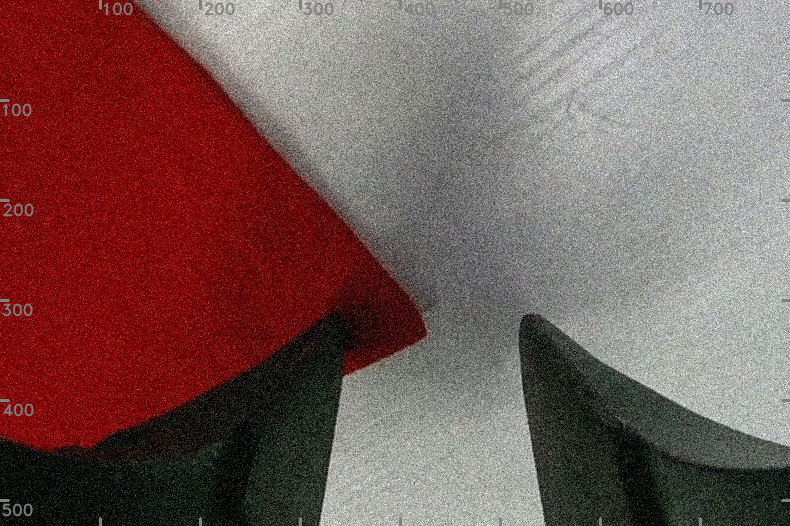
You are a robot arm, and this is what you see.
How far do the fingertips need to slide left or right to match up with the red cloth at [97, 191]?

left 2.9 in

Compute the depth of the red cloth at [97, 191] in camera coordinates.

about 5.1 in

